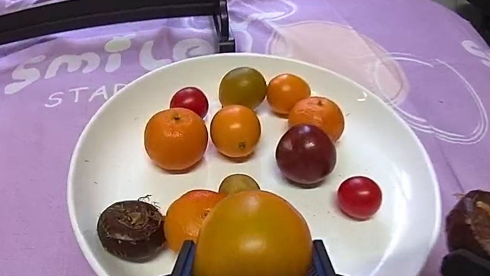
Camera depth of the dark plum relative to the black stand at (75, 7): closer.
Given the location of the orange-yellow tomato at (251, 250), the move that brings the dark plum at (305, 155) there in camera terms is 1.4 inches to the left, 1.2 inches down and 5.1 inches back.
Judged by distance to the camera, the white plate at (398, 240) versus the orange-yellow tomato at (251, 250) is farther.
Sliding the dark plum over to the white plate at (398, 240) would move it in the image in this vertical direction: down.
